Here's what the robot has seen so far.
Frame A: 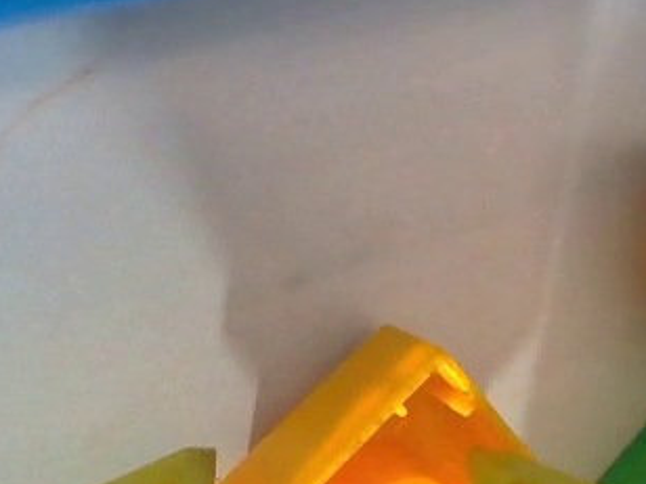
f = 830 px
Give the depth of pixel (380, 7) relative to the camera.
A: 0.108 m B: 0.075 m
A
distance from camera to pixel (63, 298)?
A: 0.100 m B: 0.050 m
A
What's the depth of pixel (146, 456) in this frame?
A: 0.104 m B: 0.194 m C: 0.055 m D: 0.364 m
A
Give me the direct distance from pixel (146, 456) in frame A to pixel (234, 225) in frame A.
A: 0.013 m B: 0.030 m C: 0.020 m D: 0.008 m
B
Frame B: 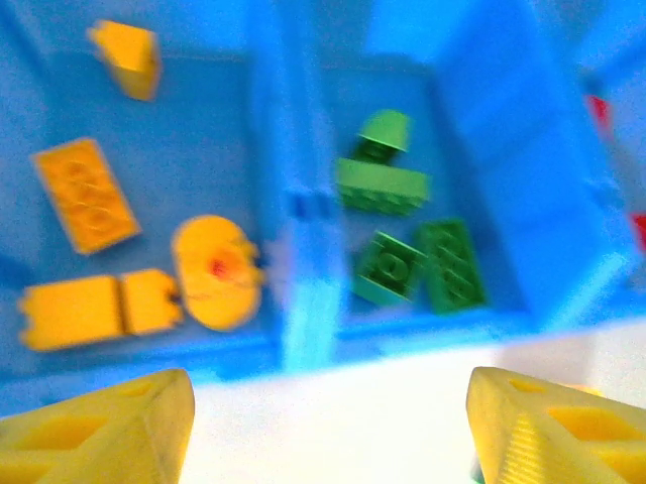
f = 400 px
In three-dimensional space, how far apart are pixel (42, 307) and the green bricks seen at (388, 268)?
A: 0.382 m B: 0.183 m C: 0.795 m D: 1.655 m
B
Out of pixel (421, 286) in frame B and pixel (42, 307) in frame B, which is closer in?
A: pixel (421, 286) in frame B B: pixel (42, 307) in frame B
B
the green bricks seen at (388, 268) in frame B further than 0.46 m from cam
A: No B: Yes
A
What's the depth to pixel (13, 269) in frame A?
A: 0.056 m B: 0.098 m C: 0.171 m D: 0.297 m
B
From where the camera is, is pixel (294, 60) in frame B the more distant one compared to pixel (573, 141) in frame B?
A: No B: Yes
A
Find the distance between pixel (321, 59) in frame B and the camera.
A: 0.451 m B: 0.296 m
B
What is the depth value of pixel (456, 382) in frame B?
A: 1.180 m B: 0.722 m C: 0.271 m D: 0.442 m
C
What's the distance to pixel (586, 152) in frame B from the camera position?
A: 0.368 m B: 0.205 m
B
